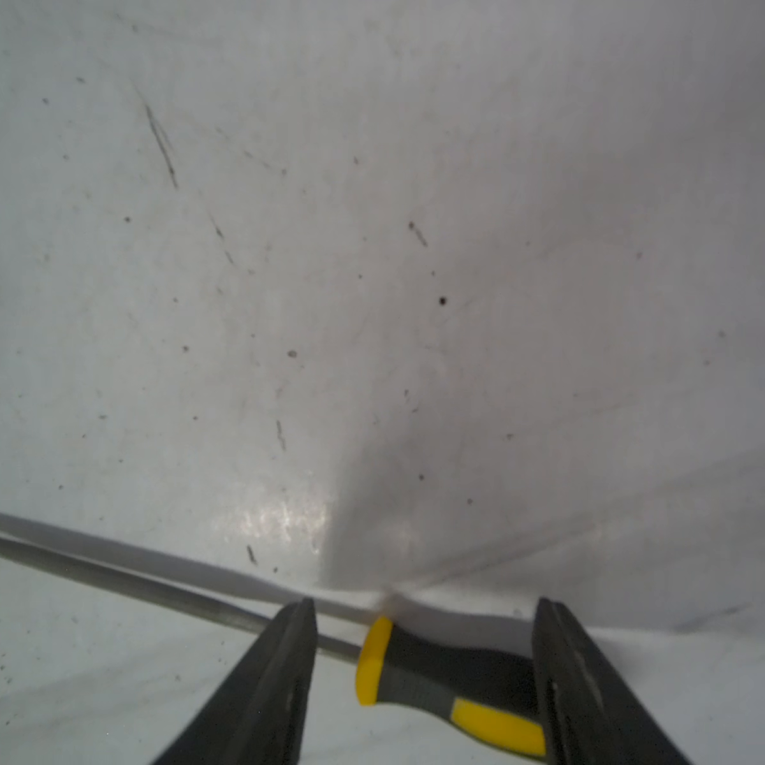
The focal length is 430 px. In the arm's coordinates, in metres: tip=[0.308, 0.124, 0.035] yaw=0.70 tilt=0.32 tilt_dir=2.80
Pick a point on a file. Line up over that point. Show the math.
File: pixel (444, 669)
Where the gripper would land: (443, 566)
Gap right in the image ~ 0.002 m
Gap up in the image ~ -0.024 m
Image right, in the arm's axes = (cos(yaw), sin(yaw)) = (cos(0.70), sin(0.70)) = (0.765, 0.644)
Image up, in the arm's axes = (-sin(yaw), cos(yaw)) = (-0.644, 0.765)
Move = gap right * image right + gap up * image up = 0.002 * (0.765, 0.644) + (-0.024) * (-0.644, 0.765) = (0.017, -0.017) m
Target = tip + move = (0.308, 0.124) + (0.017, -0.017) = (0.325, 0.107) m
Distance to move = sqrt(0.017**2 + (-0.017)**2) = 0.024 m
Already lined up (within 0.02 m)? 0.024 >= 0.02, so no
